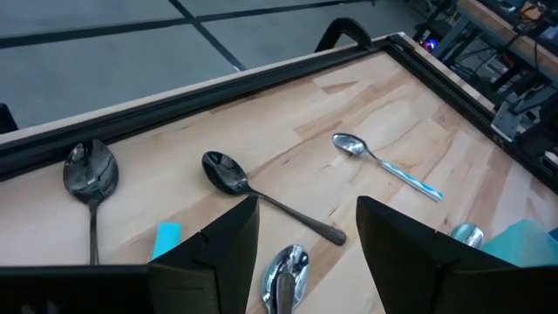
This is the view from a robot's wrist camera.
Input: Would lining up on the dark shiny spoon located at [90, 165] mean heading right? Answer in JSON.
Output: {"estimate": false}
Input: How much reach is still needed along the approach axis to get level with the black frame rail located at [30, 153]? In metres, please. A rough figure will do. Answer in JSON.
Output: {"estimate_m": 0.11}
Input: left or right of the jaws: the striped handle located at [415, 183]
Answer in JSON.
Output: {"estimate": "right"}
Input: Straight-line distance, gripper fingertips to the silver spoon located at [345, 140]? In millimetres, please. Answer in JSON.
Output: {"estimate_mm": 302}
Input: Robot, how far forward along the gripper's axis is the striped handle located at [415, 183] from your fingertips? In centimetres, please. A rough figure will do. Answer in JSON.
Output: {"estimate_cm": 27}
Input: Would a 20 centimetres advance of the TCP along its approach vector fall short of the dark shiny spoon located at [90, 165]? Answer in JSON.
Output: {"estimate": false}
